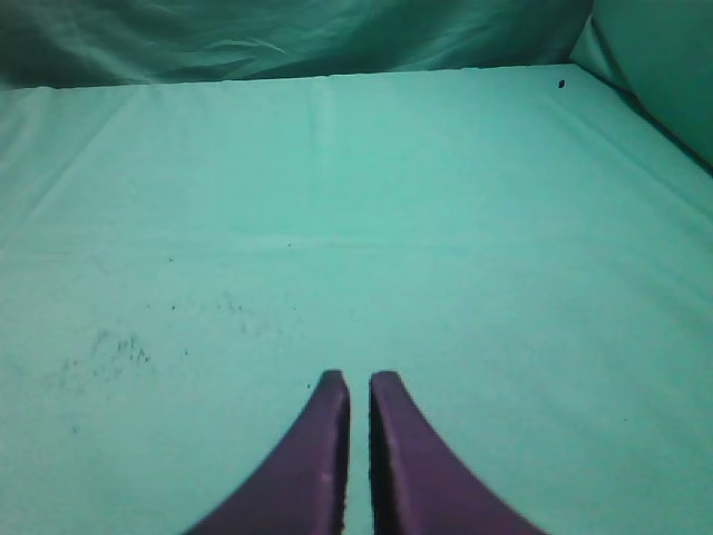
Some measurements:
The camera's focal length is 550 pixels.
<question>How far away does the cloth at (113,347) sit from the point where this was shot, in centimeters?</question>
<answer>32.9 centimeters</answer>
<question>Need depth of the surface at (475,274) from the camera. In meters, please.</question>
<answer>0.360 meters</answer>
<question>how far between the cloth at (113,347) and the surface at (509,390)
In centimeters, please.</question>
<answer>23.0 centimeters</answer>
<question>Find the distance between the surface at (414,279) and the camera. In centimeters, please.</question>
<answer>36.1 centimeters</answer>
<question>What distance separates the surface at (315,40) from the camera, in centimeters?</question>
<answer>68.3 centimeters</answer>
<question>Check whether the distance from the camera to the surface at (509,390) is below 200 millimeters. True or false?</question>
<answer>False</answer>
